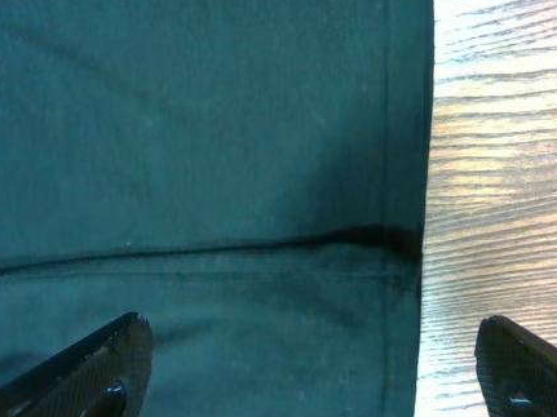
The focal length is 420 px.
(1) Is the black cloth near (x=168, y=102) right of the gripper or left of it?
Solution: It's left for the black cloth near (x=168, y=102).
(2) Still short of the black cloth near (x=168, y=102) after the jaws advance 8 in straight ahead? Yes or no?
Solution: no
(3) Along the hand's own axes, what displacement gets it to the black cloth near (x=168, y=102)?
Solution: You'd move 2.9 in to the left, 0.8 in up and 5.4 in forward.
